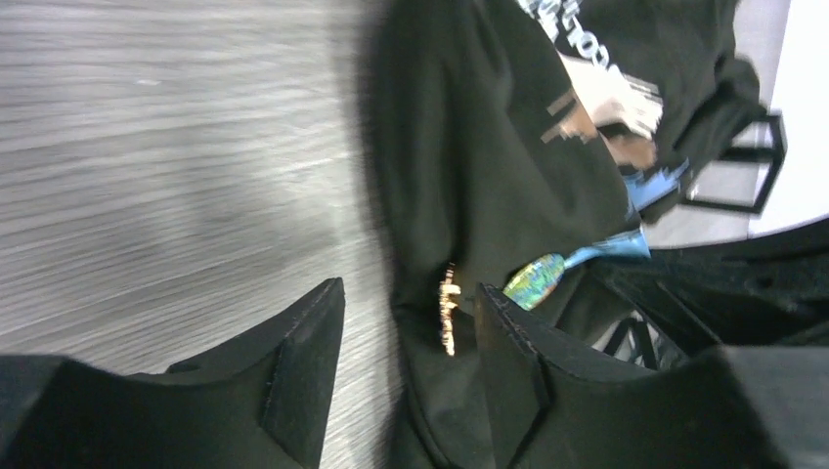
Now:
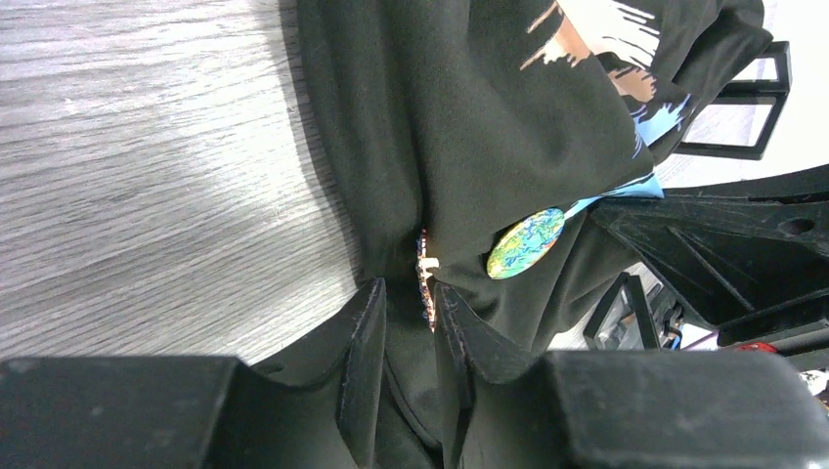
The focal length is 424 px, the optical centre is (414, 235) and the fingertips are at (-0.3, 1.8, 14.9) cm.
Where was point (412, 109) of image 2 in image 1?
[460, 164]
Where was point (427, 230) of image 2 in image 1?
[456, 263]
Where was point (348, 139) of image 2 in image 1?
[403, 183]
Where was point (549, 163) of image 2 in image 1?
[562, 216]
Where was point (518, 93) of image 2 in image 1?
[542, 159]
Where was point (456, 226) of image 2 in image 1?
[480, 261]
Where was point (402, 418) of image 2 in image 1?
[416, 435]
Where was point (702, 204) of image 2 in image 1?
[683, 263]
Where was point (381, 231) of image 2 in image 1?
[419, 261]
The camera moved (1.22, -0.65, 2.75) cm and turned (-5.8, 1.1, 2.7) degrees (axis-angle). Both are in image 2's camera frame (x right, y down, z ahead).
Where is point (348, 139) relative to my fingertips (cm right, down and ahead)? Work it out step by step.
Match in image 1: (403, 183)
Lens distortion: small
Corrected for the turn = (403, 183) rotated by (5.8, -1.1, -2.7) degrees = (391, 139)
Parallax in x = 391 − 348 = 43 px
Pixels from centre = 391 − 414 = -23 px
Depth = (focal length × move right − pixels from centre × move ahead) / parallax = (424 × 1.22 − (-23) × 2.75) / 43 = (517.28 − (-63.25)) / 43 = 580.53 / 43 = 13.5 cm
Right of the camera = (x − centre x) × depth / focal length = (348 − 414) × 13.5 / 424 = -2.1 cm
Down from the camera = (y − centre y) × depth / focal length = (139 − 235) × 13.5 / 424 = -3.1 cm
From the fingertips = (right, down, depth) − fingertips = (-2.1, -3.1, 13.5) − (-0.3, 1.8, 14.9) = (-1.8, -4.9, -1.4) cm
Between the fingers? no
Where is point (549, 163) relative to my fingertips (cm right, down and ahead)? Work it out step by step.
Match in image 1: (562, 216)
Lens distortion: small
Corrected for the turn = (562, 216) rotated by (5.8, -1.1, -2.7) degrees = (552, 166)
Parallax in x = 552 − 549 = 3 px, too small to triangulate
Estimated depth ≈ 15.3 cm
Right of the camera = (x − centre x) × depth / focal length = (549 − 414) × 15.3 / 424 = 4.9 cm
Down from the camera = (y − centre y) × depth / focal length = (163 − 235) × 15.3 / 424 = -2.6 cm
From the fingertips = (right, down, depth) − fingertips = (4.9, -2.6, 15.3) − (-0.3, 1.8, 14.9) = (5.2, -4.4, 0.4) cm
Between the fingers? no
